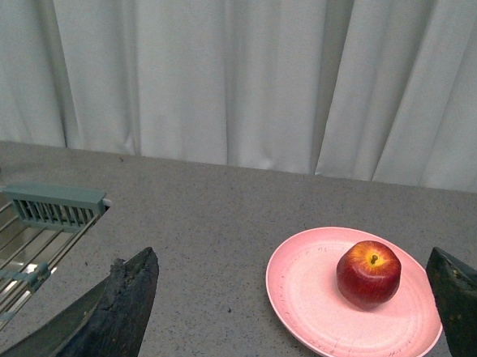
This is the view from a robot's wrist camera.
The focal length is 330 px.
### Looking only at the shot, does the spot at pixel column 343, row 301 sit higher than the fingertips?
No.

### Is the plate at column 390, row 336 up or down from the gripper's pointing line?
It's down.

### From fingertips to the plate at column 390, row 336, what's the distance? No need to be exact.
36 centimeters, roughly.

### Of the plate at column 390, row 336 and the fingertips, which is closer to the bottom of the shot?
The plate at column 390, row 336 is closer to the bottom edge than the fingertips.

